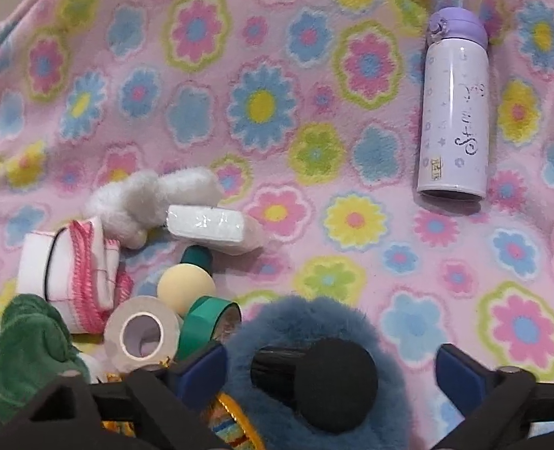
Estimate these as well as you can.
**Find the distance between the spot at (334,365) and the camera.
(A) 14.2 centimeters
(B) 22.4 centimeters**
A

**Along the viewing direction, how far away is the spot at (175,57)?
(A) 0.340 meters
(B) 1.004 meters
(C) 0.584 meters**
A

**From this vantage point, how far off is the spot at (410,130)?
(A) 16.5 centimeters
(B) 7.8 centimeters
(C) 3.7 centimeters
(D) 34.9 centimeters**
D

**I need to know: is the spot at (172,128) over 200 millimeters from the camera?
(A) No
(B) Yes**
B

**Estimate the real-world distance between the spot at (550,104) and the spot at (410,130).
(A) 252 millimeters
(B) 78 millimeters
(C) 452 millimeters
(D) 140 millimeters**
D

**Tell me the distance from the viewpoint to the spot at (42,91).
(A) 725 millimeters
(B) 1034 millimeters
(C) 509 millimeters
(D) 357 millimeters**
D

